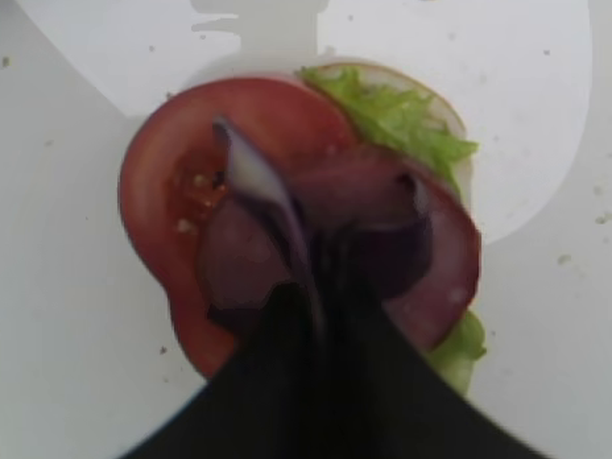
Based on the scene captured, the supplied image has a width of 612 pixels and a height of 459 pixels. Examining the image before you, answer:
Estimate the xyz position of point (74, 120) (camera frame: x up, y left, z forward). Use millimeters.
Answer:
(30, 63, 176)

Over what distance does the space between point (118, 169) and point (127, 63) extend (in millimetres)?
29

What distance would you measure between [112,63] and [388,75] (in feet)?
0.241

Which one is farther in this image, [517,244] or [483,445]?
[517,244]

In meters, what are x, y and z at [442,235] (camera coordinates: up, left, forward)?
(-0.001, -0.029, 0.139)

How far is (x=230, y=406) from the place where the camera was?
7.9 cm

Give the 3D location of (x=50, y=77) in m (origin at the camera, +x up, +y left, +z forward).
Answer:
(0.041, 0.068, 0.172)

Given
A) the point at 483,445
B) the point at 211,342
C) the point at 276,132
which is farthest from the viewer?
the point at 211,342

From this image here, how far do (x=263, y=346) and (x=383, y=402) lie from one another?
0.072 ft

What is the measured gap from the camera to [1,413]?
205 mm

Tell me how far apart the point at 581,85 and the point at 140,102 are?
0.123 m

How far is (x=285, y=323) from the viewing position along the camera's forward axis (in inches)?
3.98

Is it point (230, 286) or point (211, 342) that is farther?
point (211, 342)

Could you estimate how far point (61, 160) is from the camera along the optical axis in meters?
0.180

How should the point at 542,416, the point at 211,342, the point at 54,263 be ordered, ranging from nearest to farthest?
the point at 211,342 < the point at 54,263 < the point at 542,416

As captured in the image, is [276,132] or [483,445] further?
[276,132]

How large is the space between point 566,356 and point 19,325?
0.550 ft

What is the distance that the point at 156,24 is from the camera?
0.553ft

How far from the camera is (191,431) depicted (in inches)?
2.88

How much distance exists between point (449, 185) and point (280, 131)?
41mm

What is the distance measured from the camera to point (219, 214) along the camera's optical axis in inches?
5.59

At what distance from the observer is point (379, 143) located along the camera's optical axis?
151 millimetres

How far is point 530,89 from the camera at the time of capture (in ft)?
0.586
